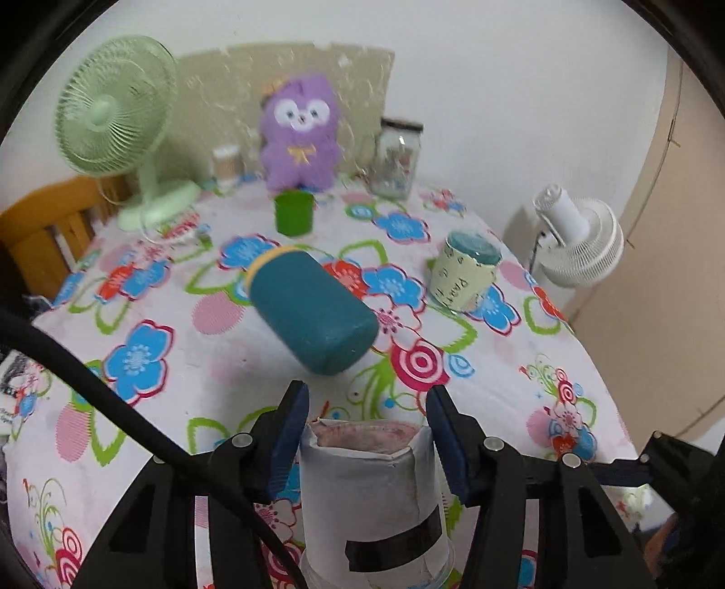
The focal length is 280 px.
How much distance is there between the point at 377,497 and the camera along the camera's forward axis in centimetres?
8.4

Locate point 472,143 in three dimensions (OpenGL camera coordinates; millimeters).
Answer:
(257, 412, -537)

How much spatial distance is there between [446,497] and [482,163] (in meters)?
0.70

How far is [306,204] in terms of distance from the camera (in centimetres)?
31.8

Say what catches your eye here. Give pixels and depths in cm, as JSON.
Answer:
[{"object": "table", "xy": [218, 363], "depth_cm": 20.8}, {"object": "small green cup", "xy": [293, 212], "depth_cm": 31.8}, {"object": "purple plush toy", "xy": [300, 136], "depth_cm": 37.9}, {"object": "pale green cup", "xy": [467, 277], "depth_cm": 24.8}, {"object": "teal cup", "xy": [313, 311], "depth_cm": 19.4}]

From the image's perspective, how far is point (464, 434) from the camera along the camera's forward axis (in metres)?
0.09

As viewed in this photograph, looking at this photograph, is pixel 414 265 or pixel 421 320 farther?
pixel 414 265

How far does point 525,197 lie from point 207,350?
0.86 m

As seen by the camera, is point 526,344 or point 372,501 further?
point 526,344

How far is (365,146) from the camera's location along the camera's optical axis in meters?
0.51

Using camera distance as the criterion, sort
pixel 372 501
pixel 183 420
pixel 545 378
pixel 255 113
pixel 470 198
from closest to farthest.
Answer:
pixel 372 501
pixel 183 420
pixel 545 378
pixel 255 113
pixel 470 198

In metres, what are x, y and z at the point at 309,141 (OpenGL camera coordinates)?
(-0.092, 0.288, -0.388)

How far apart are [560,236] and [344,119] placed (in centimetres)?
59.6

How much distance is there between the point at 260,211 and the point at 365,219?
16.2cm

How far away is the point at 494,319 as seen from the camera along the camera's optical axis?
28.8cm

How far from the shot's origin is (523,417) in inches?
8.15

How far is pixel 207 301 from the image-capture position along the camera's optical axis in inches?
9.86

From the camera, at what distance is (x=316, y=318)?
0.19 metres
